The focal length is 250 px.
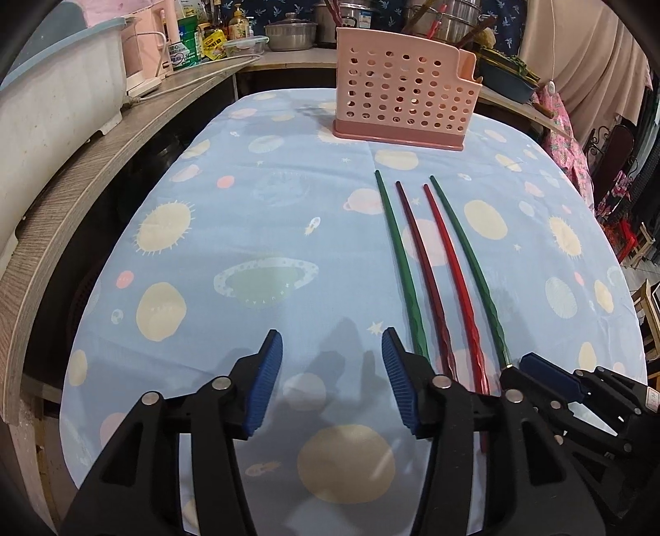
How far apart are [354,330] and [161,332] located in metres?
0.137

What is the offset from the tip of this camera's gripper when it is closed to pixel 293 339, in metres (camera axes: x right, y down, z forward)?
(-0.023, 0.010, 0.022)

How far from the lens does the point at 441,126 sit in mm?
272

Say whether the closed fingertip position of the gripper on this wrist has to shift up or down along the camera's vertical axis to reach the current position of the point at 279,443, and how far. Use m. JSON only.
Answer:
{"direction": "down", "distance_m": 0.065}

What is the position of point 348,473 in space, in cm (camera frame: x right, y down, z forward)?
(1.0, 11.5, 10.7)

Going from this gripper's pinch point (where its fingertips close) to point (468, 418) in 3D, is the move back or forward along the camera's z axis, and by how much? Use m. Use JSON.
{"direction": "back", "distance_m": 0.074}

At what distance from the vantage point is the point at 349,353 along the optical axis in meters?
0.149

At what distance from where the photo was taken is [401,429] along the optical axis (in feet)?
0.399

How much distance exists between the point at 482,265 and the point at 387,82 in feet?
0.731

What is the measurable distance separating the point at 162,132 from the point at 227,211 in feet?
1.317

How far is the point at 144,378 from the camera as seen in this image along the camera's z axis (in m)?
0.127

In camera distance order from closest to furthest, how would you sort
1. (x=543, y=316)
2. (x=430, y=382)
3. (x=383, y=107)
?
(x=430, y=382), (x=543, y=316), (x=383, y=107)

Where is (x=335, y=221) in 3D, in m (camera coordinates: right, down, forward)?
(0.003, -0.038, 0.208)

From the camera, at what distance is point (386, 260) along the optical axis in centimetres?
18.7

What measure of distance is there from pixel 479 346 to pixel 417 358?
0.292 ft

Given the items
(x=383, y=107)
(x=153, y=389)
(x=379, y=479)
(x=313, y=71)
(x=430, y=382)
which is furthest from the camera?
(x=313, y=71)

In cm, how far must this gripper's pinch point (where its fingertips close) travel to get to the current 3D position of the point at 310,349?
2.7

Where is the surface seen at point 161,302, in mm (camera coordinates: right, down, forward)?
(-129, 27, 161)

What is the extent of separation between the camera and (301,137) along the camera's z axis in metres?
0.291

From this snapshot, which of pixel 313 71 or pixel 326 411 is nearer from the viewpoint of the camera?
pixel 326 411

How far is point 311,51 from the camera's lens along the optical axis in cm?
62.2

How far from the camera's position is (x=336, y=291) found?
0.172 metres

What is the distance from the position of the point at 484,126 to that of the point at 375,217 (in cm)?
39.8

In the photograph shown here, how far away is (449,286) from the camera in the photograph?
0.176 meters

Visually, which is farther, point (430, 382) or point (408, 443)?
point (408, 443)

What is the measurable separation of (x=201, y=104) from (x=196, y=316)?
1.808 feet

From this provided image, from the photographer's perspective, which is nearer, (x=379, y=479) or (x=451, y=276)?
(x=379, y=479)
